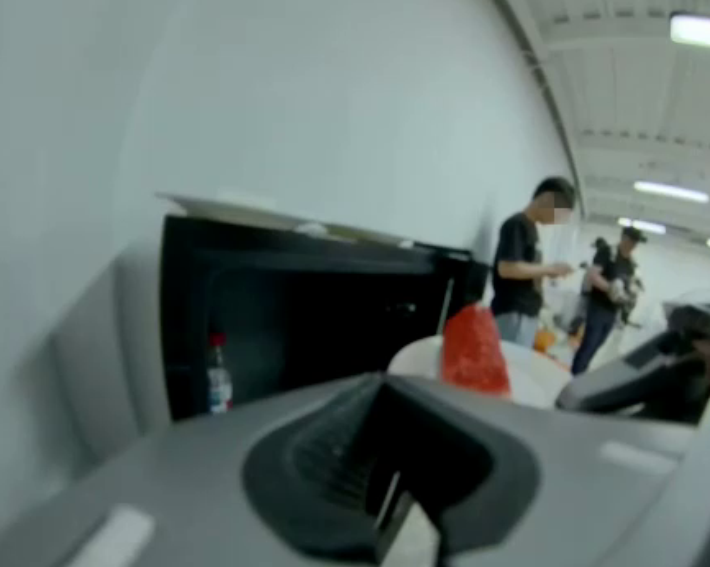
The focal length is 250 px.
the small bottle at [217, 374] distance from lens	17.8 inches
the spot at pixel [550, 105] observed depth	66.8 inches
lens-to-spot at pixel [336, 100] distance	22.2 inches
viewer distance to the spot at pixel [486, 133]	41.6 inches
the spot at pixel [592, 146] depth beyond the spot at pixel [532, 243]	38.1 inches
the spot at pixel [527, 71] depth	49.2 inches
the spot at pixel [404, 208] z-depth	33.0 inches
